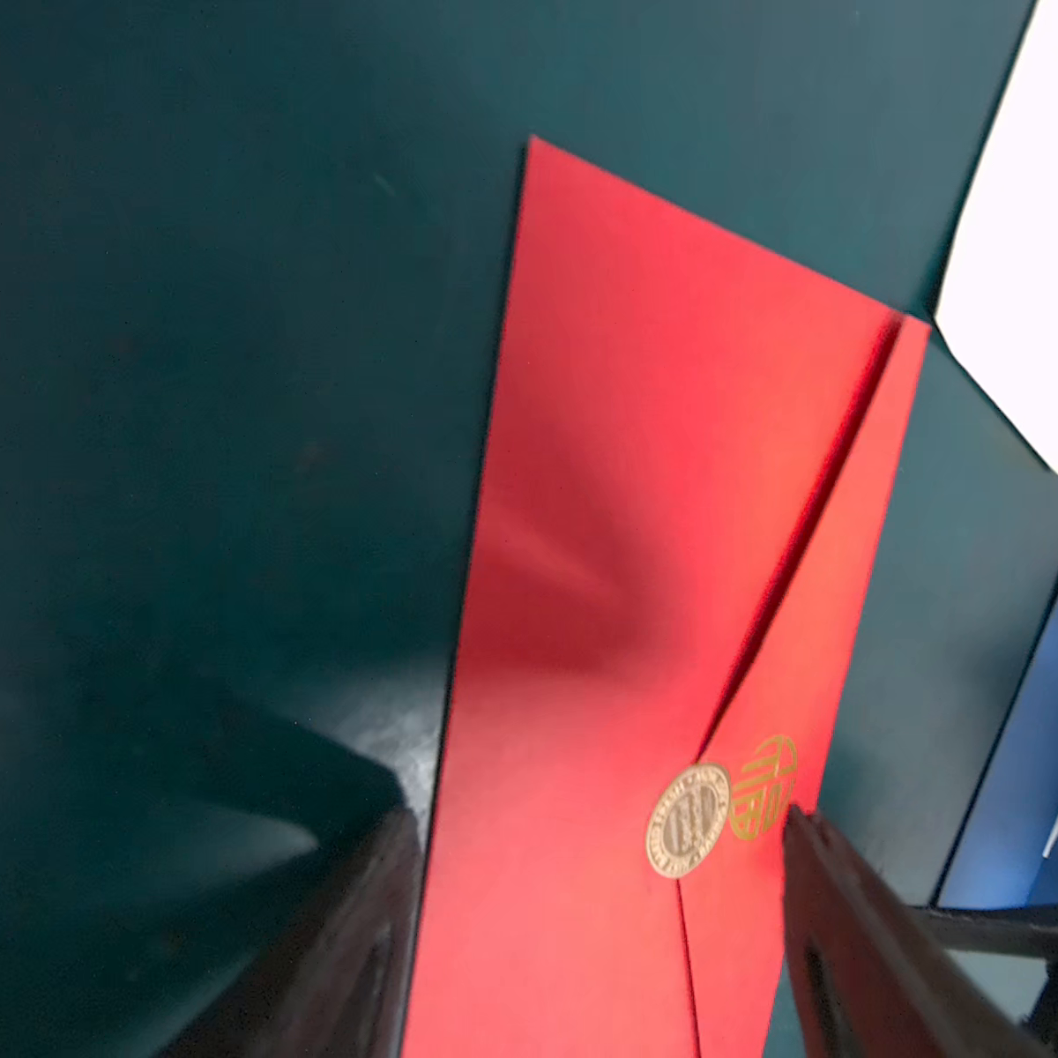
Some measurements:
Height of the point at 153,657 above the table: 0 cm
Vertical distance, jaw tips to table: 2 cm
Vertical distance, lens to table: 8 cm
